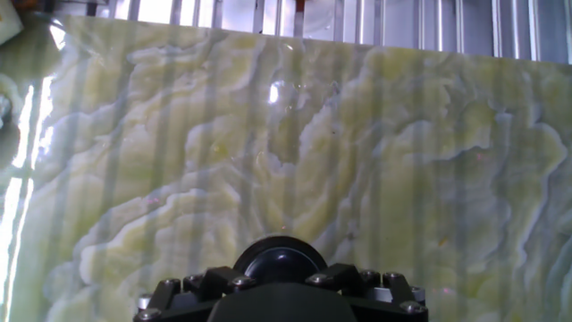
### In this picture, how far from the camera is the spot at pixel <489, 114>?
39.7 centimetres

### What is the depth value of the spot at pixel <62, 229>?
35.1 centimetres

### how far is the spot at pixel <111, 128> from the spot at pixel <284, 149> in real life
15.9 centimetres

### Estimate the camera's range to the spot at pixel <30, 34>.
37.9 centimetres

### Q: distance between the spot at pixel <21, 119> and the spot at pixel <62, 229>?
10.7 centimetres

